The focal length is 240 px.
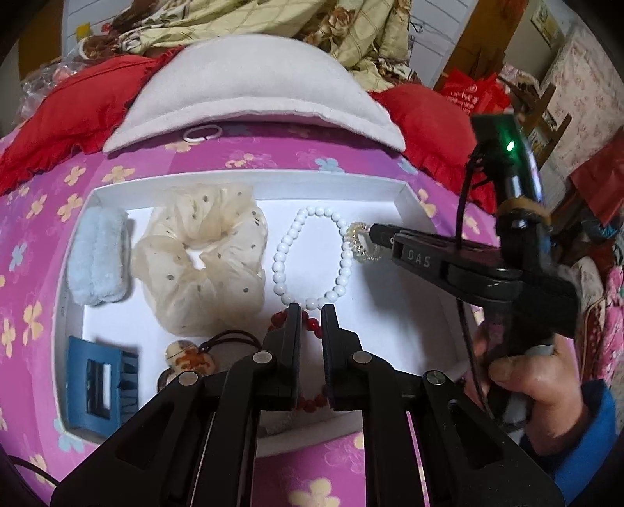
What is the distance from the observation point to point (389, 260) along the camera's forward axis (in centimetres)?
22.7

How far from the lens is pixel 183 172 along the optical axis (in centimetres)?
22.7

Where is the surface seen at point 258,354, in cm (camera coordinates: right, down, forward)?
(-1.8, 3.6, 8.1)

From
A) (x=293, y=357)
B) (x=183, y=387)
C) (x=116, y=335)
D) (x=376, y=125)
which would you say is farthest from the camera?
(x=376, y=125)

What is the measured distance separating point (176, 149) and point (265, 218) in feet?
0.522

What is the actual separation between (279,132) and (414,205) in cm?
20.7

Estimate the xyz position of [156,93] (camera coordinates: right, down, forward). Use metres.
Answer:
(-0.191, -0.204, 0.206)

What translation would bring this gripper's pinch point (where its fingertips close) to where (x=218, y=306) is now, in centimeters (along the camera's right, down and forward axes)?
(-5.6, -0.3, 1.1)

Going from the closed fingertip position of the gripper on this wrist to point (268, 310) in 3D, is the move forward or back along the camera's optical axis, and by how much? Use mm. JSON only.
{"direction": "forward", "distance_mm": 41}

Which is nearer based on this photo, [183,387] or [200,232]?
[183,387]

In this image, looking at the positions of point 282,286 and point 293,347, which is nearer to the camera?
point 293,347

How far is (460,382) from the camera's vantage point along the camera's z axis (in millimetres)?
166

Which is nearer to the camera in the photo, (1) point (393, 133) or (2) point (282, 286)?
(2) point (282, 286)

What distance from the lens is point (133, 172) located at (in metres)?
0.210

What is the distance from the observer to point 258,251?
0.536 ft

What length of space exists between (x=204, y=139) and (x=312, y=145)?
0.145m

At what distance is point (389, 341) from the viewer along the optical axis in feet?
0.599

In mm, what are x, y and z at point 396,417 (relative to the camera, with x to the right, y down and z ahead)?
(24, 43, 50)

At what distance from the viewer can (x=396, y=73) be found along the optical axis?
27.01 inches

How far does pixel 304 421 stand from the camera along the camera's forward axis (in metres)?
0.136

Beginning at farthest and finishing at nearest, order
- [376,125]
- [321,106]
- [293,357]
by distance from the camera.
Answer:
[376,125]
[321,106]
[293,357]

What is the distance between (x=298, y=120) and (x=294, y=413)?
1.060 ft

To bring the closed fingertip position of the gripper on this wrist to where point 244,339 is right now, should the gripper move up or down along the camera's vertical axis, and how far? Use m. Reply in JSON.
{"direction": "down", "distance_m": 0.022}

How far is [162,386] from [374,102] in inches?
16.20

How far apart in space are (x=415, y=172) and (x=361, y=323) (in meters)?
0.254

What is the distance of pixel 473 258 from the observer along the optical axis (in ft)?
0.302

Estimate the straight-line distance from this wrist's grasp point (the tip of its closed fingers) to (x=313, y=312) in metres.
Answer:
0.051
